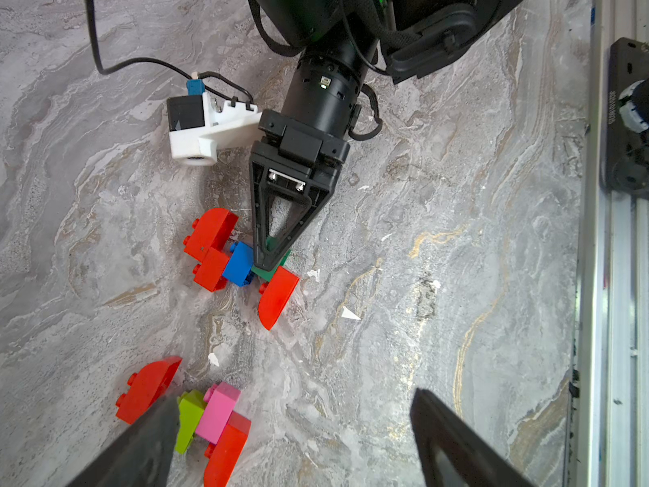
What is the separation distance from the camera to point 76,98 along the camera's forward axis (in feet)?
0.885

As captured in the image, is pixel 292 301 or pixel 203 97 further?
pixel 292 301

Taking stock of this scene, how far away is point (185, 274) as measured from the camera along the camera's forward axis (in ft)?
0.814

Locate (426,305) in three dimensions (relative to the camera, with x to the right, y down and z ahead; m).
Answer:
(0.098, 0.058, 0.280)

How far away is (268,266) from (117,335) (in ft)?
0.501

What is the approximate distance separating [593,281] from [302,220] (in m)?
0.313

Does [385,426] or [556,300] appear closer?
[385,426]

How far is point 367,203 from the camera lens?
0.968 feet

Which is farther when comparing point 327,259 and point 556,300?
point 556,300

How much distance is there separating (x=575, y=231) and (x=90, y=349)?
1.645ft

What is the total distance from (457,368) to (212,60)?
40.0 centimetres

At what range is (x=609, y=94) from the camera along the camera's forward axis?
37.3 centimetres

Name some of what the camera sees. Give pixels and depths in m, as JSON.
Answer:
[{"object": "aluminium rail", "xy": [603, 295], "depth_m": 0.312}, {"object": "curved red brick", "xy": [277, 295], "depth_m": 0.223}, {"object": "lime green brick", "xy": [190, 414], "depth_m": 0.197}, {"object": "pink brick", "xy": [218, 406], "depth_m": 0.201}, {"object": "blue brick", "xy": [240, 262], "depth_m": 0.222}]

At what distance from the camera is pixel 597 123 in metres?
0.363

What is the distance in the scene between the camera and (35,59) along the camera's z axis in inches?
10.72

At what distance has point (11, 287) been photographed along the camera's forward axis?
220mm

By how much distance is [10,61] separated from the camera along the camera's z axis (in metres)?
0.267

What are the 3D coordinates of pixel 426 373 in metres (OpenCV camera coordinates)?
(0.094, 0.114, 0.265)
